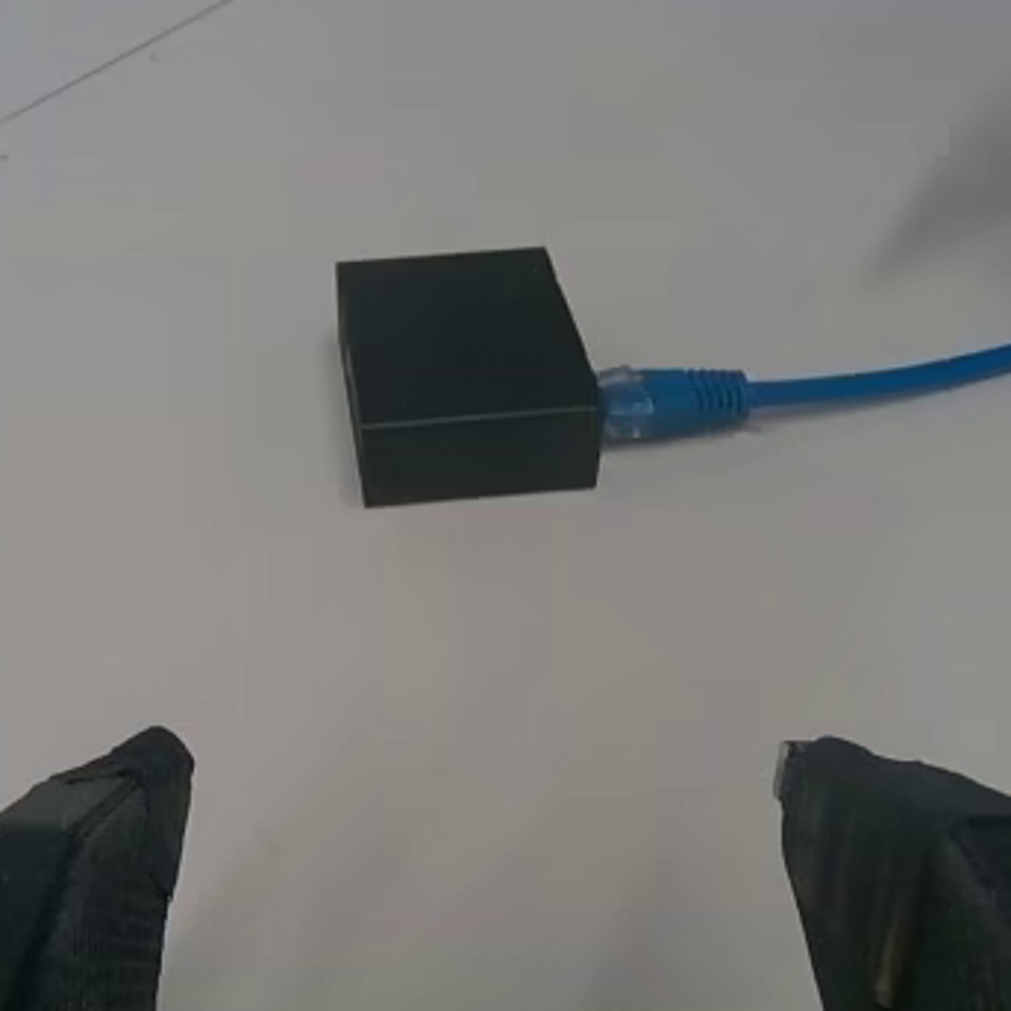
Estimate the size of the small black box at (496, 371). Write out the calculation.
Physical size ≈ 4.4 cm
Endpoints: (347, 385), (590, 363)
Apparent size = √((590 - 347)² + (385 - 363)²) = 244 px
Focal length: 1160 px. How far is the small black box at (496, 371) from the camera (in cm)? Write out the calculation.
Distance from the camera = focal length · physical size / apparent size = 1160 · 4.4 / 244 = 20.9 cm
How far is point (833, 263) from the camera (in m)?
0.257
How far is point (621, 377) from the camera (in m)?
0.214
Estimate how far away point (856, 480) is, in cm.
21.2
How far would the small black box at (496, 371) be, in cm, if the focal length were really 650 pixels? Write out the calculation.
Distance from the camera = focal length · physical size / apparent size = 650 · 4.4 / 244 = 11.7 cm
